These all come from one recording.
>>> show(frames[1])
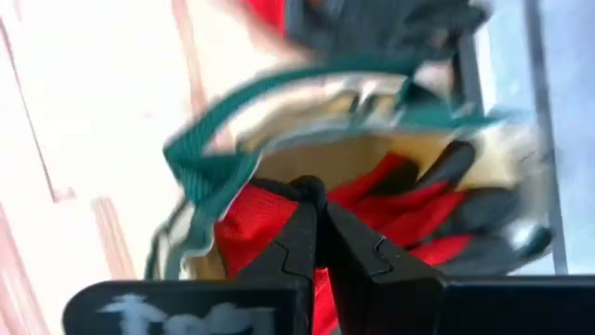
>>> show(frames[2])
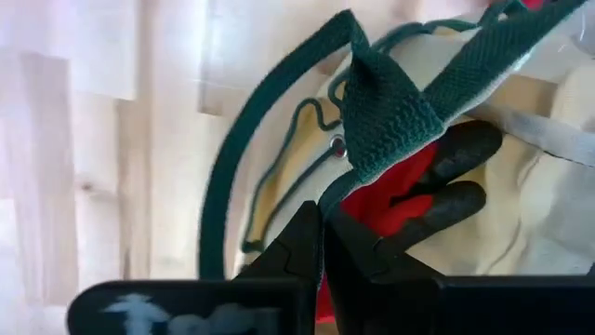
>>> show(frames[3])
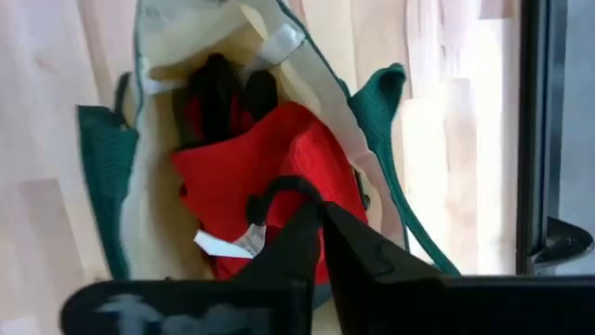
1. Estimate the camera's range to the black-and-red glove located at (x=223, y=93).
Maybe 18.2 centimeters.
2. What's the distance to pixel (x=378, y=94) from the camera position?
I'd say 14.0 centimeters.
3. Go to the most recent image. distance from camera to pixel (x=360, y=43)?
27.9 centimeters or so.
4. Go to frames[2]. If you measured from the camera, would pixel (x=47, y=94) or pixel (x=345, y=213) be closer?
It looks like pixel (x=345, y=213) is nearer.
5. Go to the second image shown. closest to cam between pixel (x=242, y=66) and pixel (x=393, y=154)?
Pixel (x=393, y=154), it seems.
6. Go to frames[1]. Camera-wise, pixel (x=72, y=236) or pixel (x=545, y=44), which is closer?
That's pixel (x=72, y=236).
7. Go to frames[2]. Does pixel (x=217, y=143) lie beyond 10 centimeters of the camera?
yes
